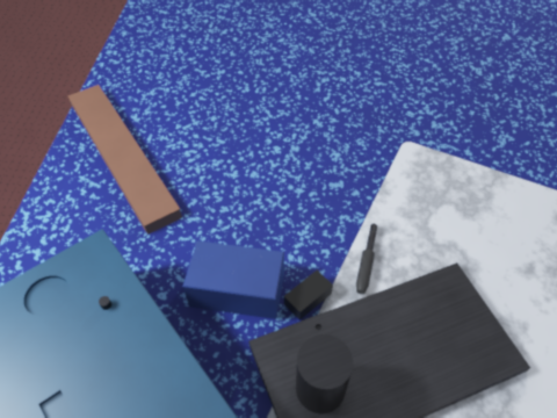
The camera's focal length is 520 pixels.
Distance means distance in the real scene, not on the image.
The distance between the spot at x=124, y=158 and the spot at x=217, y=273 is 17 centimeters.
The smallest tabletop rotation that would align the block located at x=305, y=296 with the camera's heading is 50 degrees.
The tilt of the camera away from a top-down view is 37 degrees.
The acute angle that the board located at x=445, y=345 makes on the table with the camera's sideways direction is 21 degrees.
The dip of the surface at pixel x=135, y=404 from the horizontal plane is 0 degrees.
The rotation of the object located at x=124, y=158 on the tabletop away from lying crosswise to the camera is 58 degrees.
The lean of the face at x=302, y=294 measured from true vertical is 90 degrees.
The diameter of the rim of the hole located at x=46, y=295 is 3 centimeters.
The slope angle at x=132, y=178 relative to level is 0 degrees.
